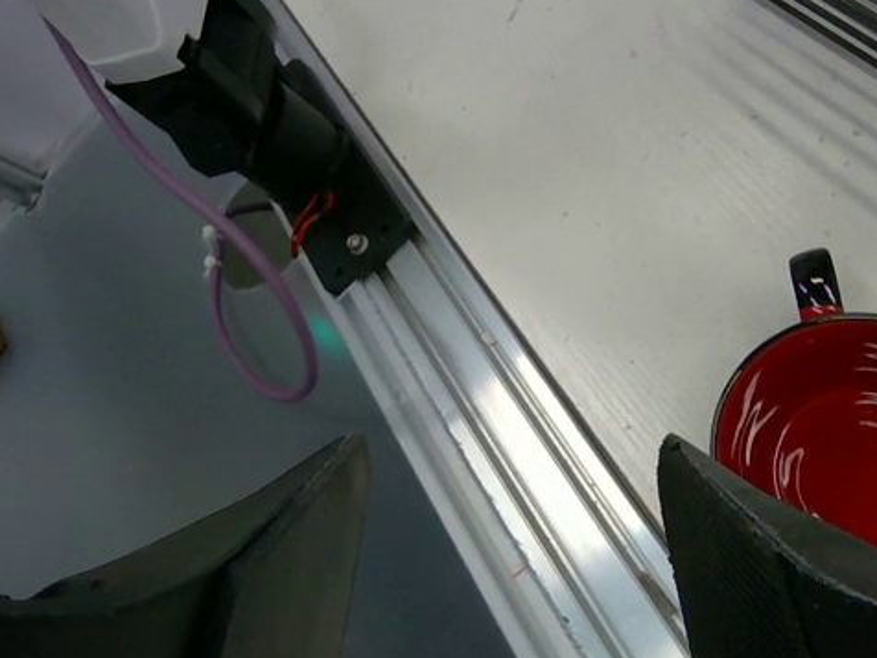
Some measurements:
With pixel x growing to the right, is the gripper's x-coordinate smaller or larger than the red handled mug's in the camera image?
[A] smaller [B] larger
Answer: A
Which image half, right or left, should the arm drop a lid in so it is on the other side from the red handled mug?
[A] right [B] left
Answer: B
